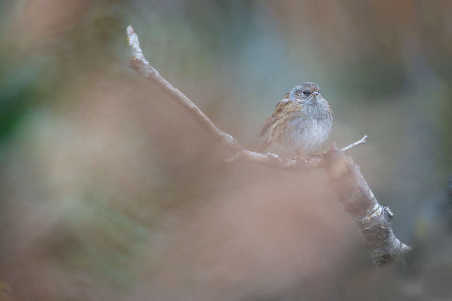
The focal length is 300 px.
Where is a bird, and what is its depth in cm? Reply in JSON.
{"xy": [299, 121], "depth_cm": 42.3}
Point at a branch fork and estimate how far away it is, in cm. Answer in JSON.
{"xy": [332, 161], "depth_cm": 32.3}
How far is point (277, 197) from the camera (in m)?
0.355
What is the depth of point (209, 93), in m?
0.352
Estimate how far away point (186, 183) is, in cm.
28.2
